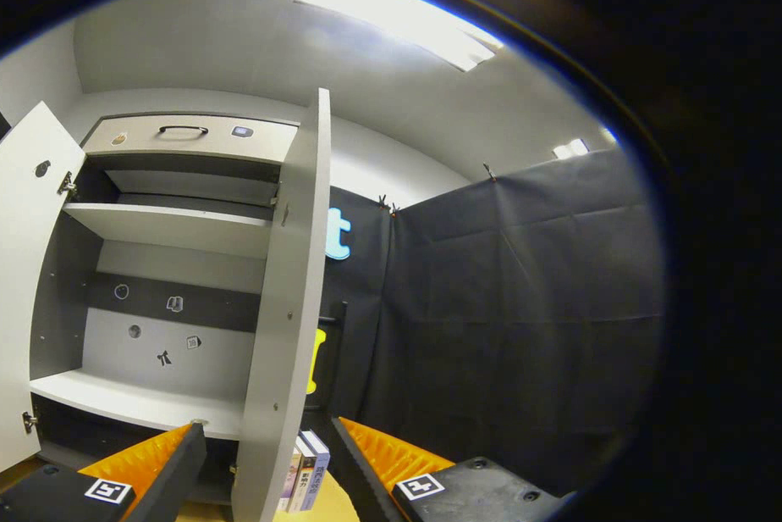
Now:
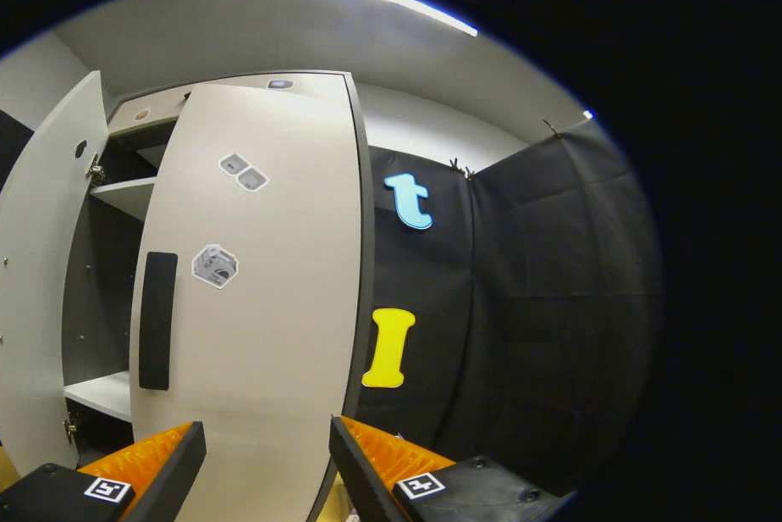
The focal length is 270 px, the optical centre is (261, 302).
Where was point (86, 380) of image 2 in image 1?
[44, 376]
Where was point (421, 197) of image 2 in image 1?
[343, 231]
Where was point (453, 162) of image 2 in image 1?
[381, 198]
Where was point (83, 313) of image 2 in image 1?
[45, 316]
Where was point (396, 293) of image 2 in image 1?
hidden
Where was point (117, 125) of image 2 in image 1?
[93, 146]
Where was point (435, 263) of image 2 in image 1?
[348, 288]
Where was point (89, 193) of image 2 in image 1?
[63, 208]
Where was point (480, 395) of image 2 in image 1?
[387, 403]
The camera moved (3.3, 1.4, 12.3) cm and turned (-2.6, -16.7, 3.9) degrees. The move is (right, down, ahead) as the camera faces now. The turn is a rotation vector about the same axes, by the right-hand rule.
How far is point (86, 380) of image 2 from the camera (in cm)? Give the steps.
Match in image 1: (44, 376)
Lens distortion: too large to triangulate
Estimated depth ≈ 46.8 cm
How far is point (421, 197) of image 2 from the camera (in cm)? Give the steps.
Match in image 1: (343, 231)
Lens distortion: too large to triangulate
Estimated depth ≈ 86.1 cm
